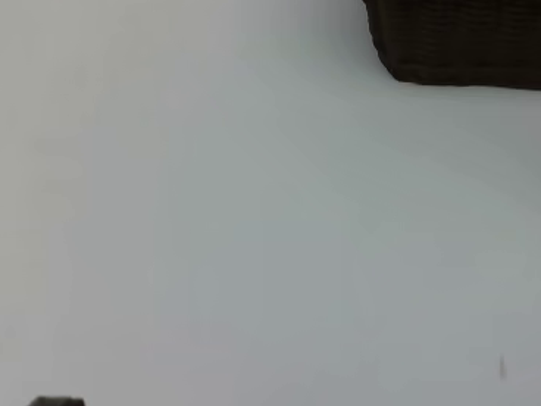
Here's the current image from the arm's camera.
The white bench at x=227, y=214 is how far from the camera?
48.8cm
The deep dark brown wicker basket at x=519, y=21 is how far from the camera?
49.0cm
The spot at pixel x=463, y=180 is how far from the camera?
49.9cm
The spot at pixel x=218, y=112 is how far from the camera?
54.0cm
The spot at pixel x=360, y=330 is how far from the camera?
43.8cm
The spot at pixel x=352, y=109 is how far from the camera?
53.9cm
